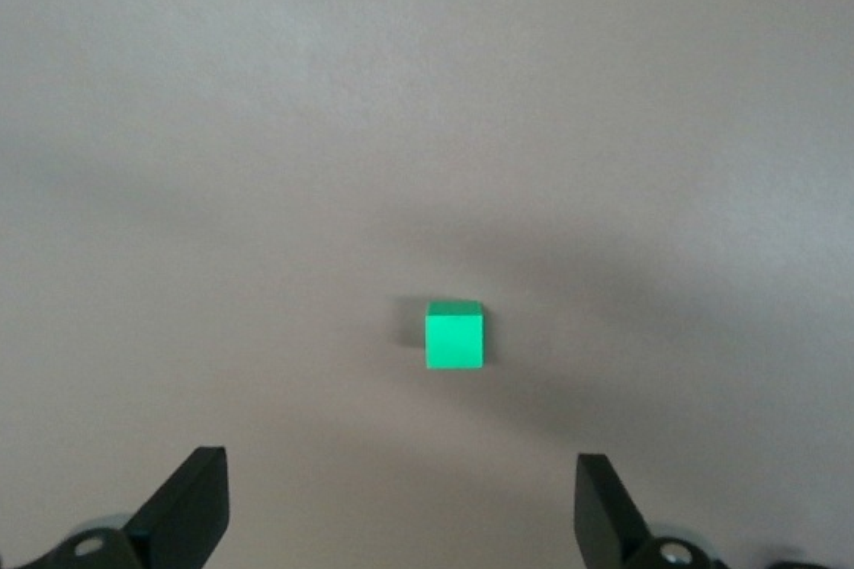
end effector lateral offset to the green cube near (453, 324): 1.9 cm to the right
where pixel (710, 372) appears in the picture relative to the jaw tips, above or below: above
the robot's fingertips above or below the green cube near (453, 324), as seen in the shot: below
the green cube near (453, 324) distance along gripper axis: 20.1 cm
